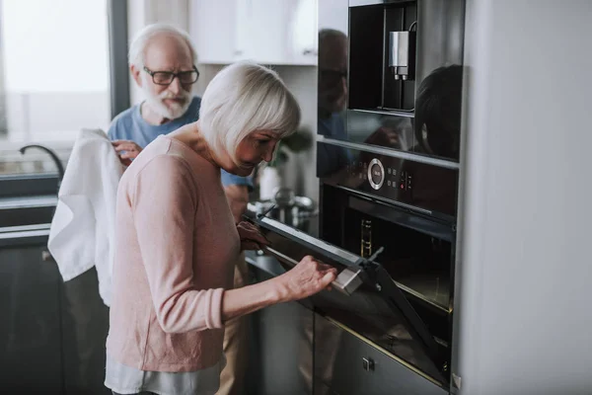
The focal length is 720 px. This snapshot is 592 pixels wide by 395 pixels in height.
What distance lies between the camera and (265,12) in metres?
2.40

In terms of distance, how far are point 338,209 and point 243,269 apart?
46 cm

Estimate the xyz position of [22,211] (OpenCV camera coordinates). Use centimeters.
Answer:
(-98, 5, 258)

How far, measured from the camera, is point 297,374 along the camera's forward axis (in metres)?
2.13

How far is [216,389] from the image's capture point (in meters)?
1.57

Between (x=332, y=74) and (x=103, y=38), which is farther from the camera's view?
(x=103, y=38)

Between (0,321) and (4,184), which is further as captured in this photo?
(4,184)

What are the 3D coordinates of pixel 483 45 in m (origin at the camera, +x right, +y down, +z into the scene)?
(0.34, -0.27, 1.30)

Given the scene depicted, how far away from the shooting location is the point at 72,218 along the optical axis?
2.15 m

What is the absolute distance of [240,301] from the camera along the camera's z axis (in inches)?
49.8

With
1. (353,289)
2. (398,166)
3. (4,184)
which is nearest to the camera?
(353,289)

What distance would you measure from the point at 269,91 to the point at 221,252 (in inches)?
13.1

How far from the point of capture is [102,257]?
7.06 ft

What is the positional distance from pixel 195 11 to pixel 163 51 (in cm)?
72

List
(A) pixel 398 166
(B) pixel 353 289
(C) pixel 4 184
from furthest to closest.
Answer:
(C) pixel 4 184
(A) pixel 398 166
(B) pixel 353 289

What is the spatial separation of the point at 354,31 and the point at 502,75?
1.66 feet

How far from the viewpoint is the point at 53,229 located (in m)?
2.21

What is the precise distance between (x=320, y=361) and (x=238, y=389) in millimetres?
418

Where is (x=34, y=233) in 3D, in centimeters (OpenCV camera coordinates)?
(-85, 12, 235)

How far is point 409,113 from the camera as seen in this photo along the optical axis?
1.55 metres

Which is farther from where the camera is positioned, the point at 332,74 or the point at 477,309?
the point at 332,74

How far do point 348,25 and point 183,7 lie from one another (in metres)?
1.37

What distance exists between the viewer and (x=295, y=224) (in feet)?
8.09
